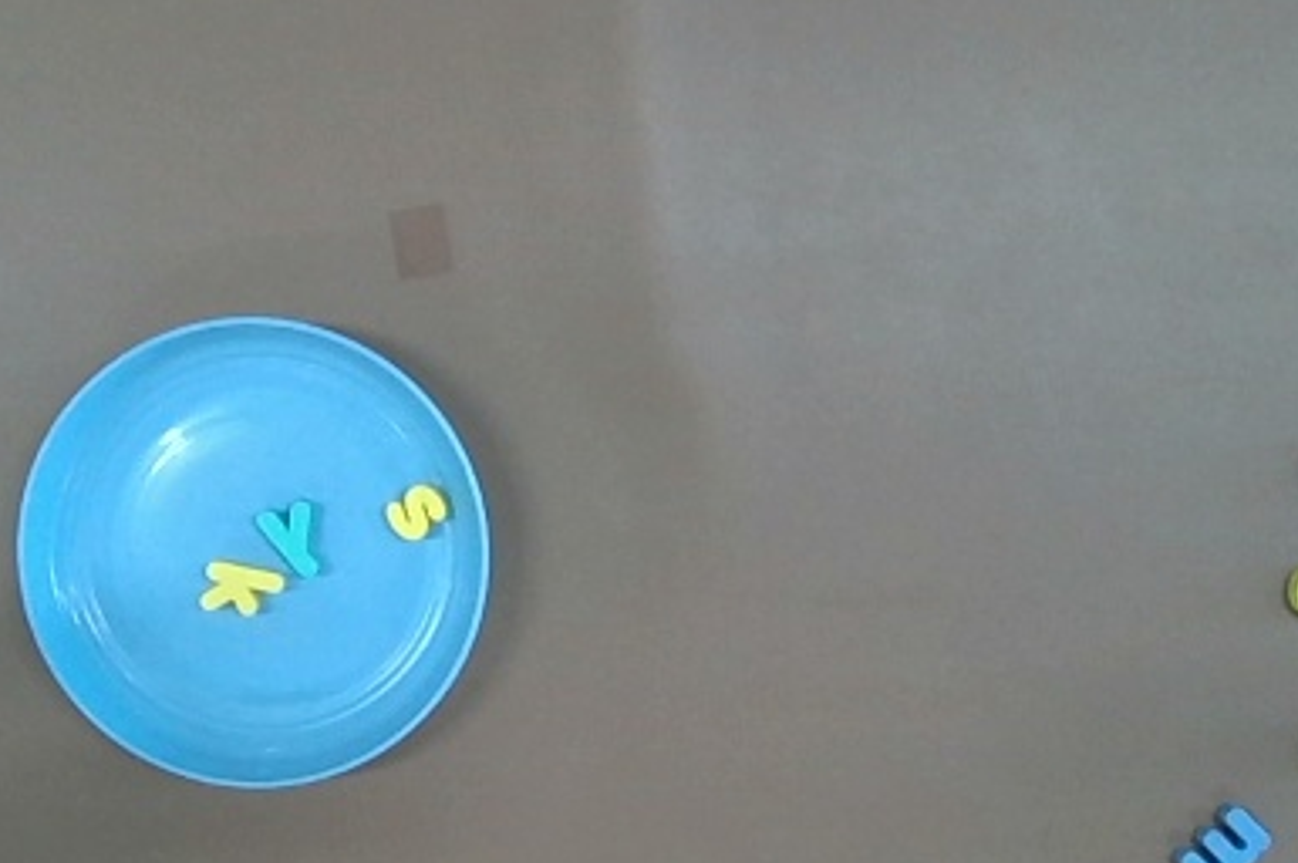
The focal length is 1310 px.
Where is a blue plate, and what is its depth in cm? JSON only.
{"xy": [227, 423], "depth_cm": 56.2}
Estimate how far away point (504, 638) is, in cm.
57.3
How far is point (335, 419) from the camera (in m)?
0.56
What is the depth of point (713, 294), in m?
0.56
